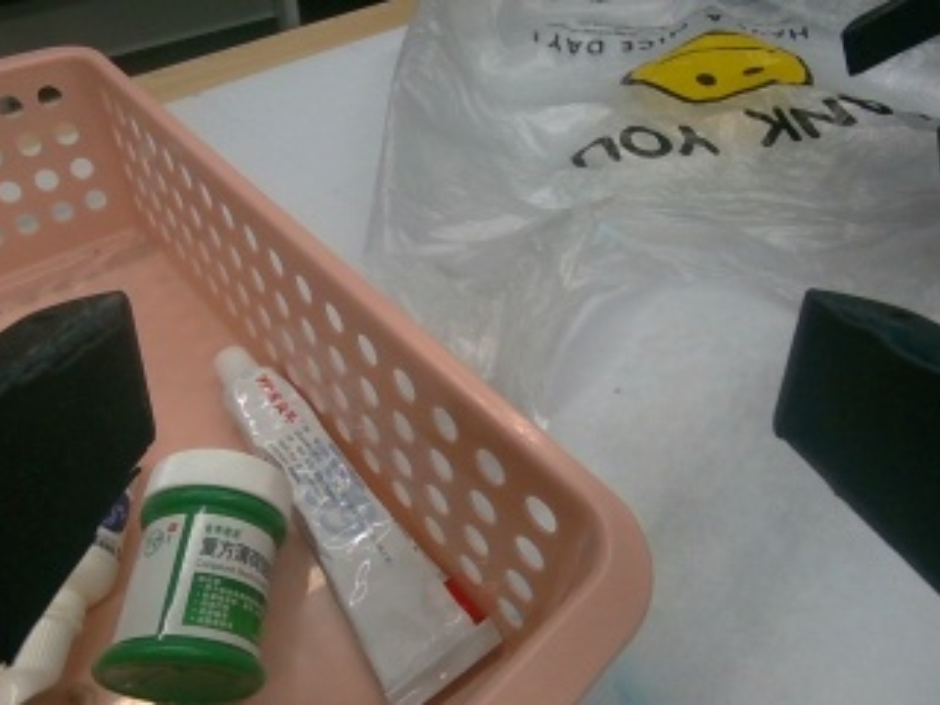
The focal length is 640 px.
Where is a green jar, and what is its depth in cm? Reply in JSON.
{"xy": [198, 597], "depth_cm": 14.9}
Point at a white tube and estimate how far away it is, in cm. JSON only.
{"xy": [348, 521], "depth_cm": 18.8}
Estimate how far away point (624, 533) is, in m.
0.112
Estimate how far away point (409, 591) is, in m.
0.177
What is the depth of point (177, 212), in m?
0.241
